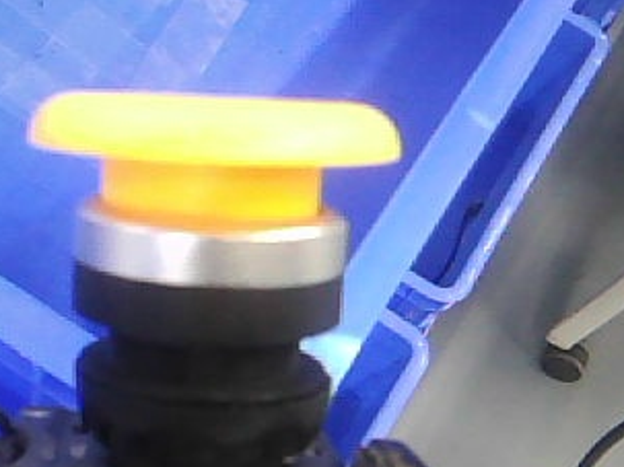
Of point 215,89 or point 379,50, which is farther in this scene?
point 379,50

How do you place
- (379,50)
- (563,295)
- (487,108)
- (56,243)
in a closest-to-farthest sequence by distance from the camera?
(487,108) < (56,243) < (379,50) < (563,295)

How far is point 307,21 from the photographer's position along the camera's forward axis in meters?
0.56

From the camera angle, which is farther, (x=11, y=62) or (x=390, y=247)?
(x=11, y=62)

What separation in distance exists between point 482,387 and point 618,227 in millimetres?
365

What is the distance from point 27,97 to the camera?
0.48 meters

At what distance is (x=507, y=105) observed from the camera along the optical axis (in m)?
0.33

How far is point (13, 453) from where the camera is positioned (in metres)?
0.10

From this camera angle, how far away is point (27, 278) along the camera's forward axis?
0.43 m

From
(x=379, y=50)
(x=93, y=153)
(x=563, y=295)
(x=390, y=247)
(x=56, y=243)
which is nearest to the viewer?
(x=93, y=153)

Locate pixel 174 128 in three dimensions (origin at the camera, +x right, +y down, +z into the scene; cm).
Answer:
(-1.2, -0.9, 8.8)

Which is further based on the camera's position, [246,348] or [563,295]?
[563,295]

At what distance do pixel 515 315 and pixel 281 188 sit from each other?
140.6cm

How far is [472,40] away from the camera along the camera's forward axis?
0.58 metres

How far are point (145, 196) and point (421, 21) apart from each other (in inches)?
19.82

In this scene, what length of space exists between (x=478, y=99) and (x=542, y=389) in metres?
1.14

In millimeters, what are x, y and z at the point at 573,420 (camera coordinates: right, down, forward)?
(343, 250, 1389)

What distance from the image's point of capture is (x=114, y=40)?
0.52 meters

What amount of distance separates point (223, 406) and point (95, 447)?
1.6 cm

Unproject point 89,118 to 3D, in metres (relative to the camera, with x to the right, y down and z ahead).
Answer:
(-0.020, -0.010, 0.089)

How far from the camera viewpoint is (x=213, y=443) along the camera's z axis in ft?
0.31

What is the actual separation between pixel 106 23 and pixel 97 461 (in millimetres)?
450

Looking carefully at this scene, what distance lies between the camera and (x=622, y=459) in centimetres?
139.0
